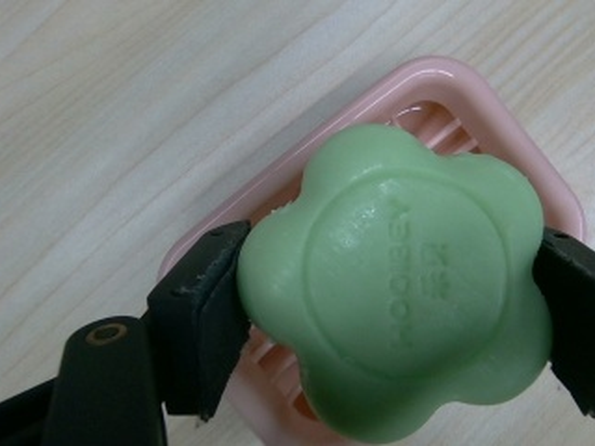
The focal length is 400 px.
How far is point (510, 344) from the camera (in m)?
0.077
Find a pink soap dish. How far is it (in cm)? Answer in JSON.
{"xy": [434, 99], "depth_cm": 13.8}
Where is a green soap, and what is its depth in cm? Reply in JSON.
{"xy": [387, 285], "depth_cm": 7.3}
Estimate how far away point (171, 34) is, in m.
0.150
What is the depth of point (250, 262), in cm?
7.5
